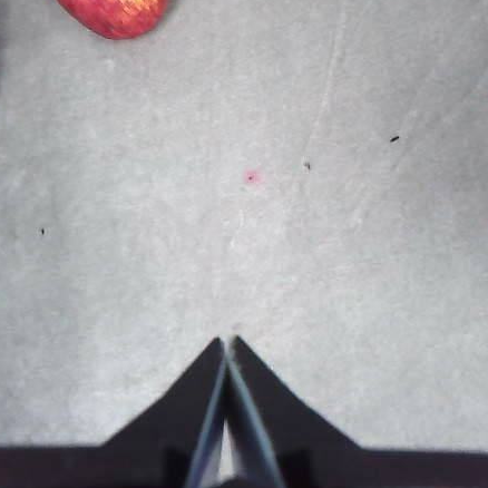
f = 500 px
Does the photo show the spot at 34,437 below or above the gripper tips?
Below.

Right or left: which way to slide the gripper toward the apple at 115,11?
Left.

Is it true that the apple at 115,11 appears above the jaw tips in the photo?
Yes.

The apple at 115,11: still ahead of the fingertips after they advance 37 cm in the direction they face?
No.

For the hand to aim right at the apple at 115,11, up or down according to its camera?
Up.

